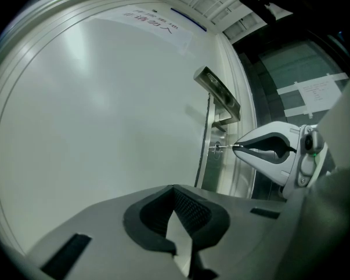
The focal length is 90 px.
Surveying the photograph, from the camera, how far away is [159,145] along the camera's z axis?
0.130 m

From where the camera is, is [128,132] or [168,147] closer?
[128,132]

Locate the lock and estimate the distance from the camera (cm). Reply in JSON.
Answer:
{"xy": [218, 148], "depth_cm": 18.0}

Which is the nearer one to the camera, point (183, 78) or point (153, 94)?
point (153, 94)

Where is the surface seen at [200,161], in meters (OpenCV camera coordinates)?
(0.050, 0.043, 0.163)

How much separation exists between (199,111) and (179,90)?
61mm

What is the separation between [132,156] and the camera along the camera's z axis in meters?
0.109

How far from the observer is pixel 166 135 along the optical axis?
136 millimetres

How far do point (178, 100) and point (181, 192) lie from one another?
0.147m

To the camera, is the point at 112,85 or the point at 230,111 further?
the point at 230,111

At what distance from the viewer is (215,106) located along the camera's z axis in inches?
7.41

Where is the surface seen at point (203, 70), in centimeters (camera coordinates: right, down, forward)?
(3.8, -9.1, 9.4)

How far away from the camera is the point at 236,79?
0.261 meters

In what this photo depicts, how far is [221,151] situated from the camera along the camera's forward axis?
0.187 metres

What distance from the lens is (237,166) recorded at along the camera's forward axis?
0.603ft

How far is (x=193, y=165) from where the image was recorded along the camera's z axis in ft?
0.514

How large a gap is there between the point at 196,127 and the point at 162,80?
110mm

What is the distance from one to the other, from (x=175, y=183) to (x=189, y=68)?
25.9 cm
